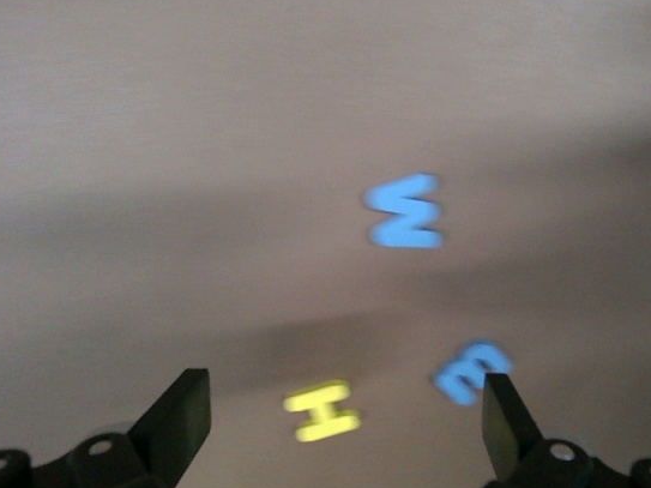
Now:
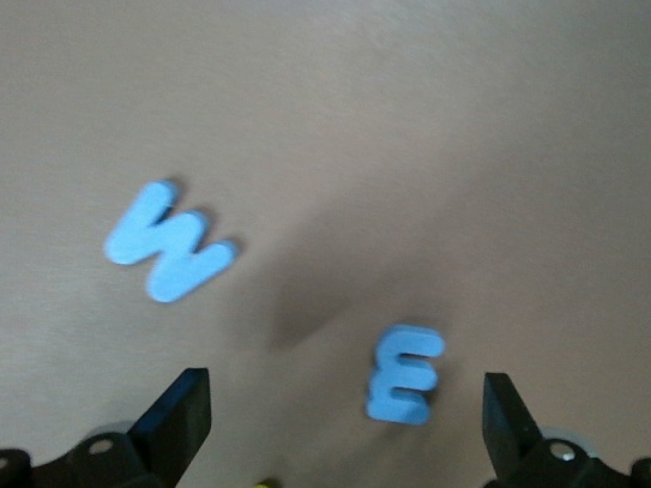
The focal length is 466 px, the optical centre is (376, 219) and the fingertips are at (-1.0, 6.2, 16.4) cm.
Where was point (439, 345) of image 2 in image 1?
[494, 356]
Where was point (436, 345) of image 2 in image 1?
[493, 356]
